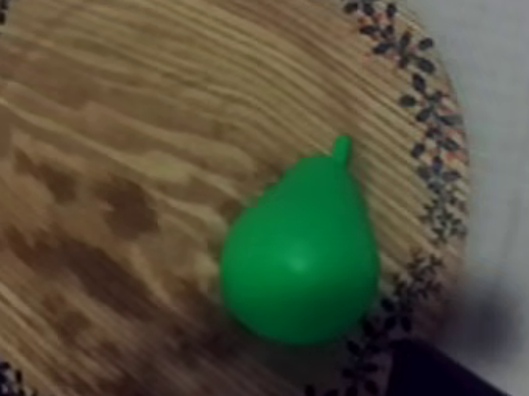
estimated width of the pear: 0.067 metres
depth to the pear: 0.231 metres
